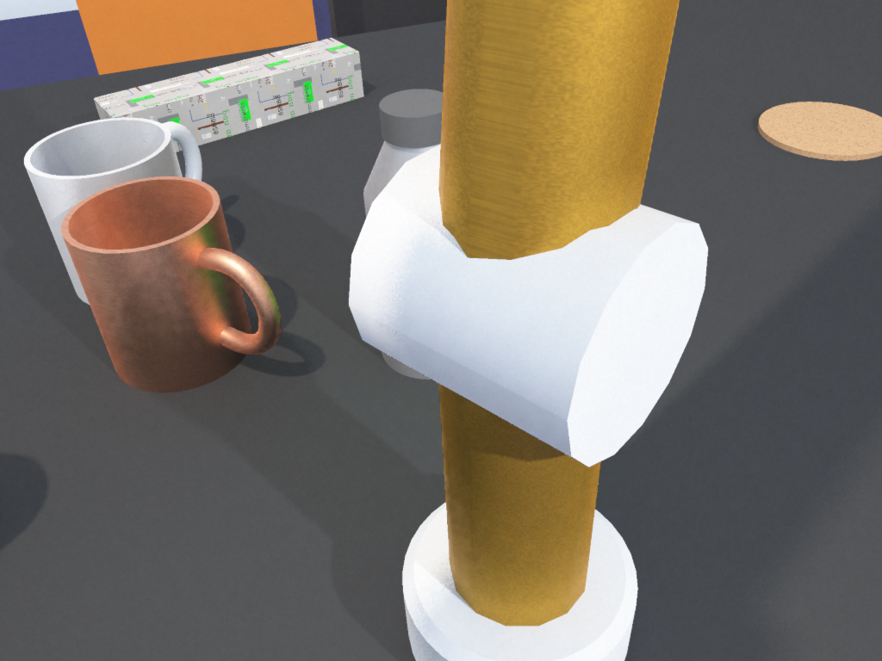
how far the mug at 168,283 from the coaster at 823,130 47.2 centimeters
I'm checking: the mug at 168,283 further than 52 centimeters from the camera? no
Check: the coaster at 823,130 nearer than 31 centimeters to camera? no
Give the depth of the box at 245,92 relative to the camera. 60.5 centimeters
